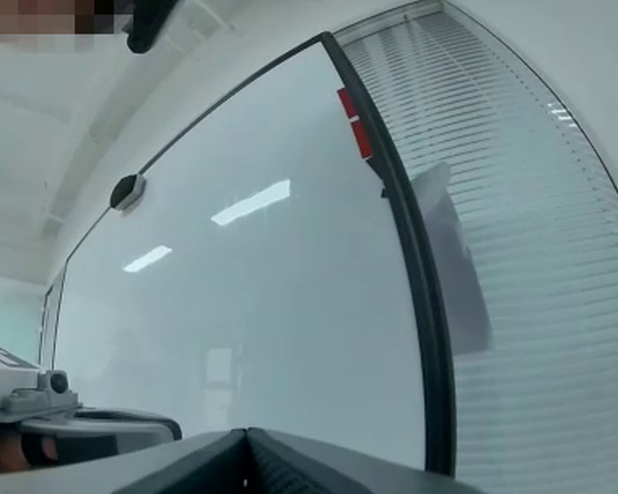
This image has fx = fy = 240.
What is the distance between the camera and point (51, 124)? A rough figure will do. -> Close to 161 cm.
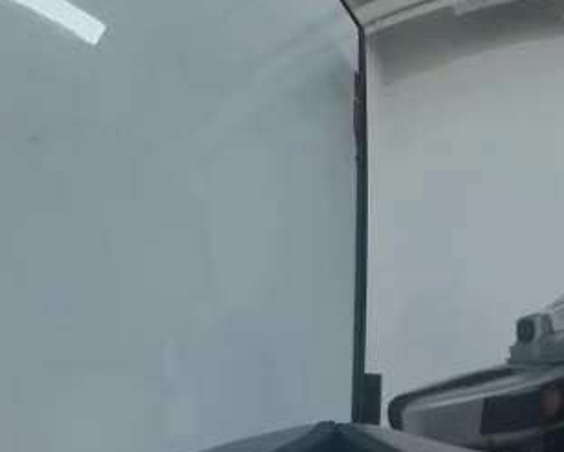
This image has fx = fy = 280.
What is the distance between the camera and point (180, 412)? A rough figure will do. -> Close to 13 cm.
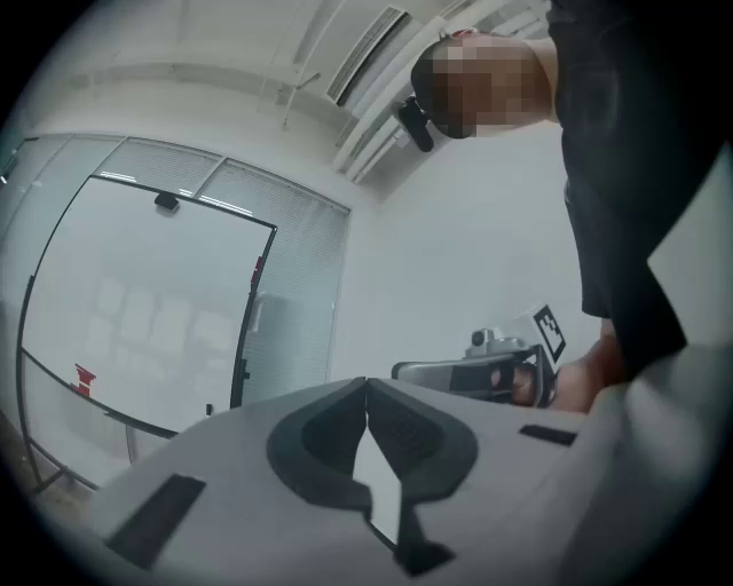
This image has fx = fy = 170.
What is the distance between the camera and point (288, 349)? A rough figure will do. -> Close to 90 cm.
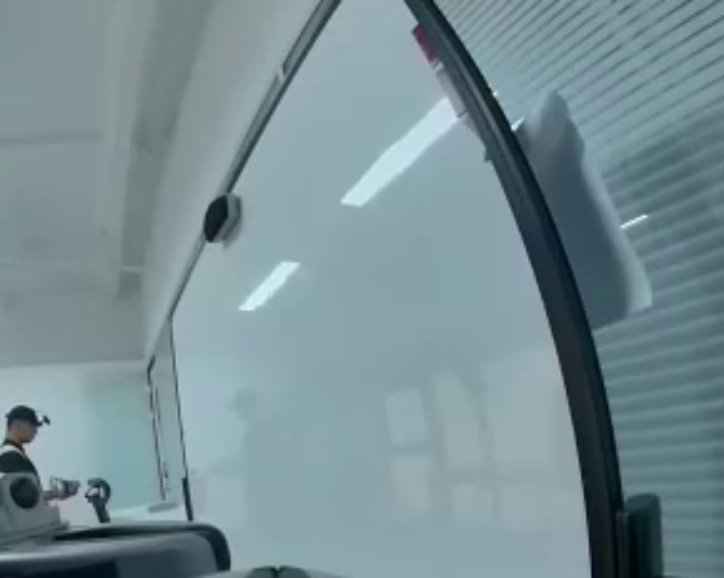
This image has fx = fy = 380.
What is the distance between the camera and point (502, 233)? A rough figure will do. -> Close to 28 cm.
